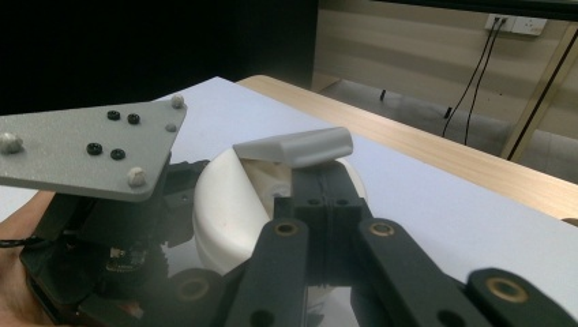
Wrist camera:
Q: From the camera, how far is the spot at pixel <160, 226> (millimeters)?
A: ~152 millimeters.
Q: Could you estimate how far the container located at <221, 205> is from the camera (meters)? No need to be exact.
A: ~0.12 meters.
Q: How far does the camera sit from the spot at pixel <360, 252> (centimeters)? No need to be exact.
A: ~7 centimeters.
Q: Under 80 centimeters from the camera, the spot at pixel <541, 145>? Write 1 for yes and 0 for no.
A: 0
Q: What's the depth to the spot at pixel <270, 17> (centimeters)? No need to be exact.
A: ~102 centimeters.
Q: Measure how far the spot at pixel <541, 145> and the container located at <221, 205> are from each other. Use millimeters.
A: ~1854 millimeters.
